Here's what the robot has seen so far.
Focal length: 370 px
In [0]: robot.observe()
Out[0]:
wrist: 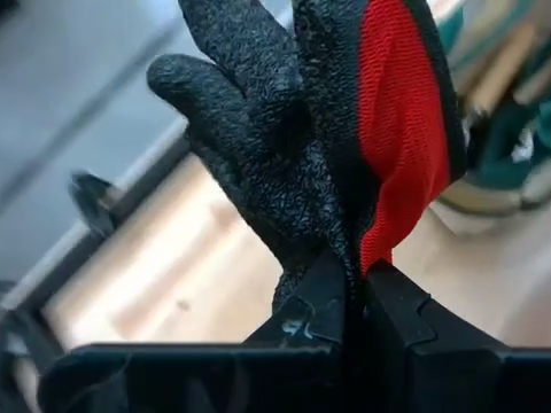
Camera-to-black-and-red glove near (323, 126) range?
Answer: 3.4in
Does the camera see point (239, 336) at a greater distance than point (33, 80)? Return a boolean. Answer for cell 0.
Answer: False
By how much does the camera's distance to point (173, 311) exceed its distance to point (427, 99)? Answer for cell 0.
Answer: 10.9in
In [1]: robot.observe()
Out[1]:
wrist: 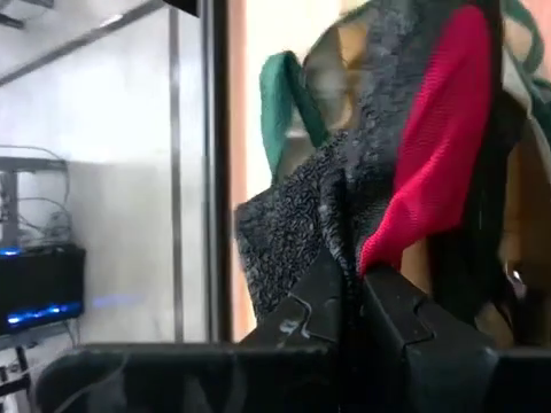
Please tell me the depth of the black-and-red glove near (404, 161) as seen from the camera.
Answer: 4.2in
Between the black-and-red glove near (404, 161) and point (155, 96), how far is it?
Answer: 83.1in
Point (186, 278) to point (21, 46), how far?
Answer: 107.4in
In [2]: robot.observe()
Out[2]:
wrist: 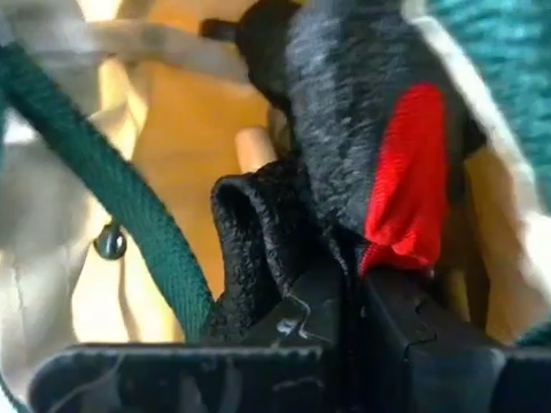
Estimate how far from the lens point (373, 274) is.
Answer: 3.3in
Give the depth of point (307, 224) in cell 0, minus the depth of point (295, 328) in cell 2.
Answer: 1.6in
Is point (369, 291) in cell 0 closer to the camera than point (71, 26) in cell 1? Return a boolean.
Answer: True
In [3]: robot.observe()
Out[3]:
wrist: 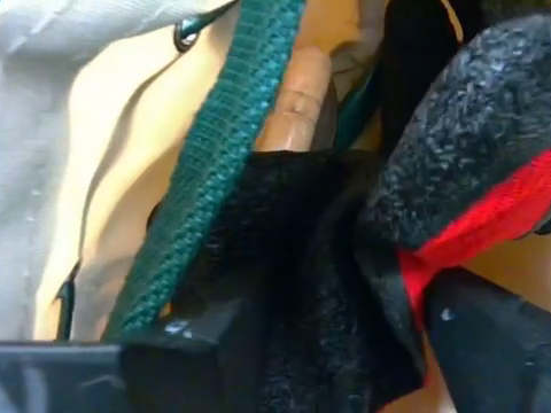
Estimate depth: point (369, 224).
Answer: 3.4in
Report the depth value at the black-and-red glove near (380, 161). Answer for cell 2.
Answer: 3.4in
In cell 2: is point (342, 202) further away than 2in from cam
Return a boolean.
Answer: True
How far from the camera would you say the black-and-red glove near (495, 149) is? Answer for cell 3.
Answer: 2.7in
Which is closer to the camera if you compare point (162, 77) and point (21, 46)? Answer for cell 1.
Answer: Point (162, 77)
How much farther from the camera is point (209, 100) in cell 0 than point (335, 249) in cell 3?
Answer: 1.2in
